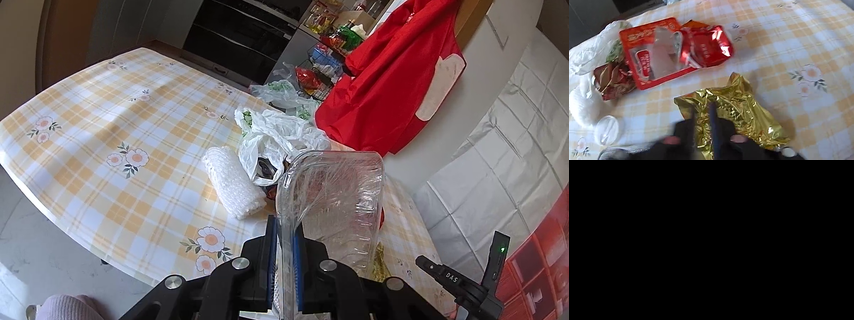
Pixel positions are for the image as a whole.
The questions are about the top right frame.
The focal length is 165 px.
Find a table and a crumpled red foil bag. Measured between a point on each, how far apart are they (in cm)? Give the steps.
Table: pixel (821, 36), depth: about 28.1 cm
Crumpled red foil bag: pixel (709, 49), depth: about 28.1 cm
Gap across the image: about 24.8 cm
Depth gap = 28.1 - 28.1 = 0.0 cm
Straight-line distance = sqrt(gap across the image^2 + depth gap^2) = sqrt(24.8^2 + 0.0^2) = 24.8 cm
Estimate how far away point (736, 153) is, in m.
0.073
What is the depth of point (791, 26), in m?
0.325
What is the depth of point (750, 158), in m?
0.065
